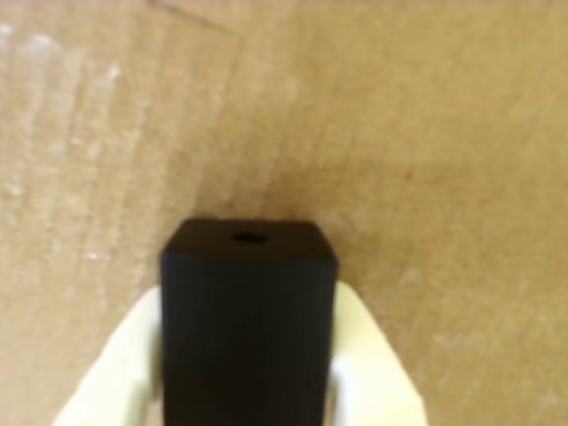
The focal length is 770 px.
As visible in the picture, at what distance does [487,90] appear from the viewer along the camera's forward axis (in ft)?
0.342

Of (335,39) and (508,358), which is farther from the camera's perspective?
(508,358)

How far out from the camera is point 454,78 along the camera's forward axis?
0.103 metres

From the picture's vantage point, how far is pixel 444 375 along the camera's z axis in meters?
0.123

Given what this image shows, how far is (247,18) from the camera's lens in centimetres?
10.0

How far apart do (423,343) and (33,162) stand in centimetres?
6.5

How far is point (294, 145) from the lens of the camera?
10.6 cm

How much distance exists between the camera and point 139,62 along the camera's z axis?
10.2 centimetres

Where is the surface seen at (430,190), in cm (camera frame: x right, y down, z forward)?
(2.1, -0.2, 10.9)

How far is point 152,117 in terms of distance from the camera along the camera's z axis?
104mm

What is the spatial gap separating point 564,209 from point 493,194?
0.012 m

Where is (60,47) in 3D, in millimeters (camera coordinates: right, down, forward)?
(-30, -21, 101)

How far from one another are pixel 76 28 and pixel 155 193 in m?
0.025

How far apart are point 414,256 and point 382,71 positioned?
2.8 cm

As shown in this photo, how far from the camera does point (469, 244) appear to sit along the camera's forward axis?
0.368 feet

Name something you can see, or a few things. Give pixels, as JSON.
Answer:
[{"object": "black block", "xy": [248, 328]}]

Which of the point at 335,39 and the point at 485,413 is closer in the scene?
the point at 335,39
